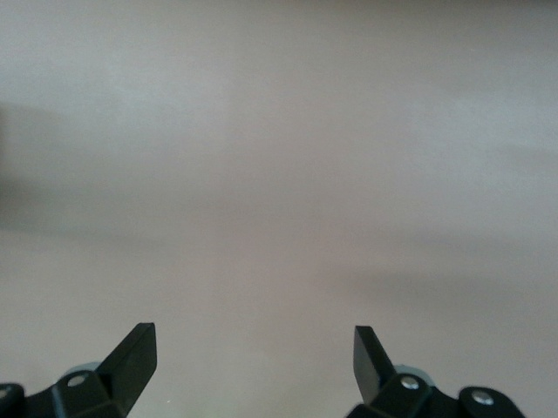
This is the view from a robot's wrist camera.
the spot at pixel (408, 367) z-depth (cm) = 60.6
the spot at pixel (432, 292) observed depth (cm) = 58.2
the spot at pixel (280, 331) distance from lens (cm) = 60.6
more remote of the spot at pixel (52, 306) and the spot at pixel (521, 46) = spot at pixel (52, 306)
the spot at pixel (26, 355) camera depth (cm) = 63.6
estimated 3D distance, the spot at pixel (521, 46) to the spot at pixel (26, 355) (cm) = 100.7
